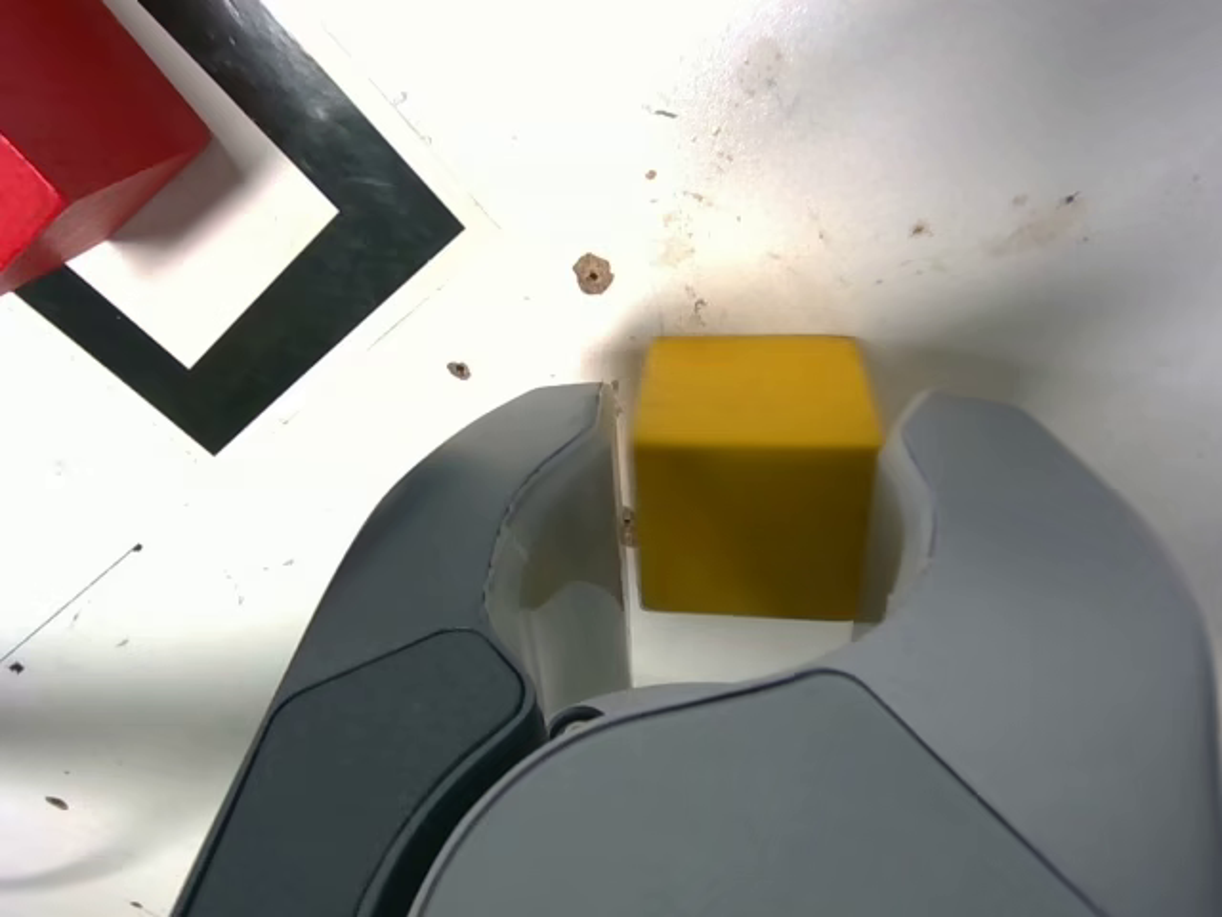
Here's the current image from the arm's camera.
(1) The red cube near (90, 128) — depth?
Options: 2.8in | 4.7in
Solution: 4.7in
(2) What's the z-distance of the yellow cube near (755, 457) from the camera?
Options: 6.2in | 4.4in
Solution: 4.4in
